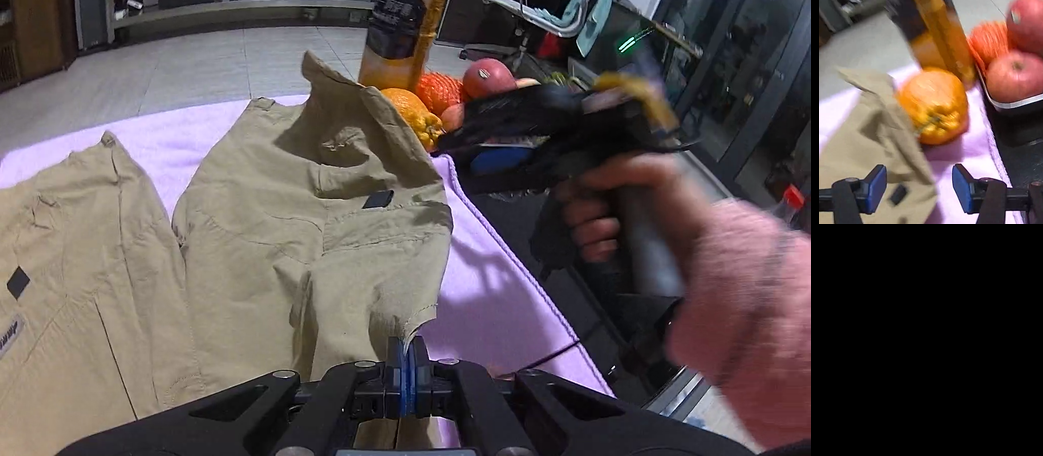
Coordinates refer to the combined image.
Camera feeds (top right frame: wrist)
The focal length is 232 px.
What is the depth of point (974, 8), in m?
1.386
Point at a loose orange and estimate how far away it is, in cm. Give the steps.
Pixel: (935, 105)
Edge pixels: (910, 119), (965, 90)
Size in the image = √((965 - 910)² + (119 - 90)²) = 62 px
Real size ≈ 7.0 cm
Distance from the camera = focal length · real size / size in the image = 232 · 7.0 / 62 = 26.2 cm
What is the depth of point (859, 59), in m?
1.539
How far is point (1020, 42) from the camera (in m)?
0.271
